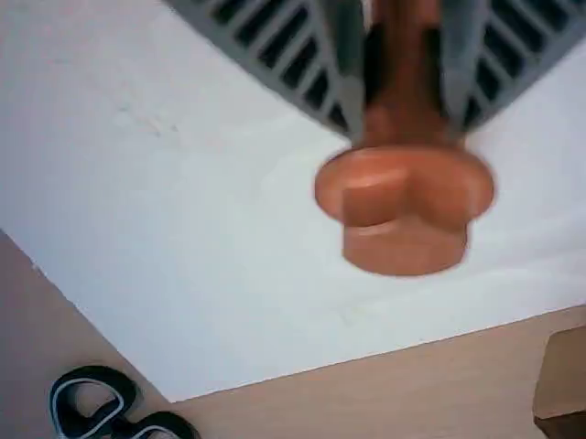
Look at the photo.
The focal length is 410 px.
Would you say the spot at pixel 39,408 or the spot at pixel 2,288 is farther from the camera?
The spot at pixel 2,288.
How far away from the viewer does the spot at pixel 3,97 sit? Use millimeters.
214 mm.
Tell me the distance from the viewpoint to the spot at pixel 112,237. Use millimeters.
244 mm.
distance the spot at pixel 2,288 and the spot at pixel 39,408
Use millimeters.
78 mm.
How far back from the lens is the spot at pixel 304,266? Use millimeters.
244 mm.
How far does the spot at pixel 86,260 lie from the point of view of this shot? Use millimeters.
248 mm.
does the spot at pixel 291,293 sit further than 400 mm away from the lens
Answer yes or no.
No.
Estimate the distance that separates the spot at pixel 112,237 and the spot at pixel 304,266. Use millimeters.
114 mm.
